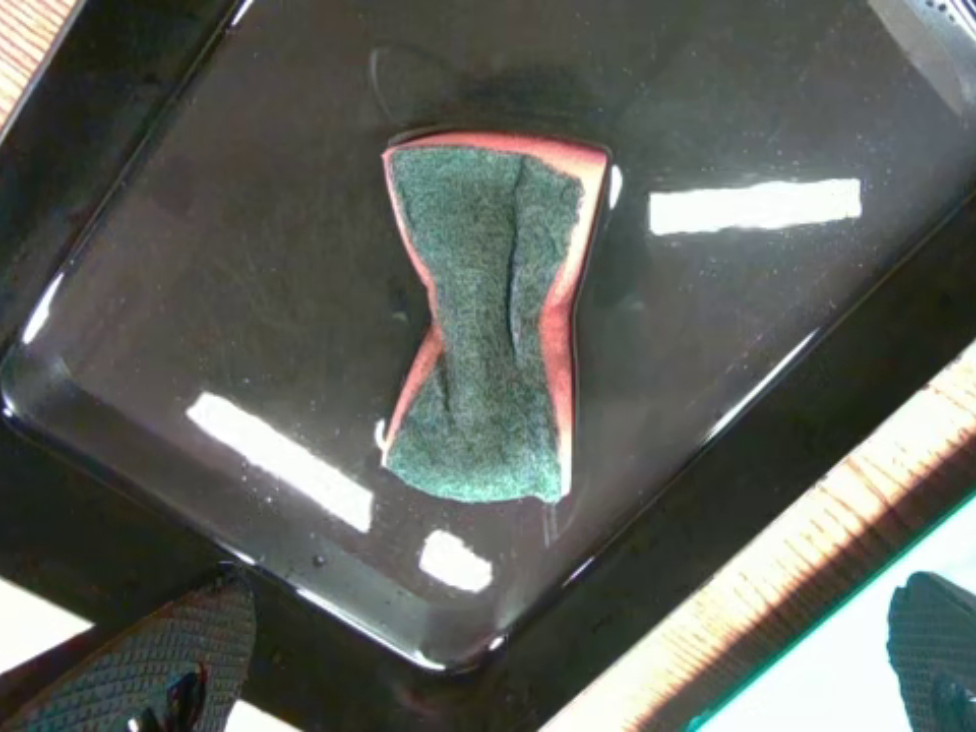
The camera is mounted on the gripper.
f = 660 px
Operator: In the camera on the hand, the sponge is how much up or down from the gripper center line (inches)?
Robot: Nudge it 1.7 in up.
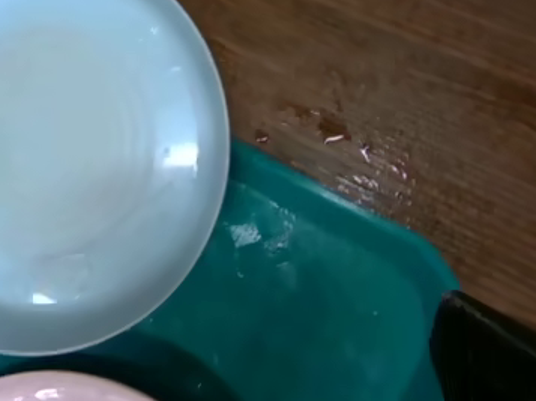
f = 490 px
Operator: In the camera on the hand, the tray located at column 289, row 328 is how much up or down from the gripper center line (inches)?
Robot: Nudge it 4.2 in down.
